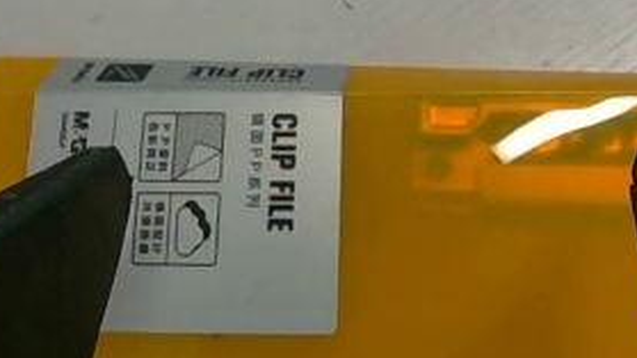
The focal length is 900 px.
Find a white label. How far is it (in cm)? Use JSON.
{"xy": [229, 147], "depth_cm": 19.7}
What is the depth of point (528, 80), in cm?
21.1
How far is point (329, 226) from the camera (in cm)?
19.3
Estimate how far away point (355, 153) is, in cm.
20.2
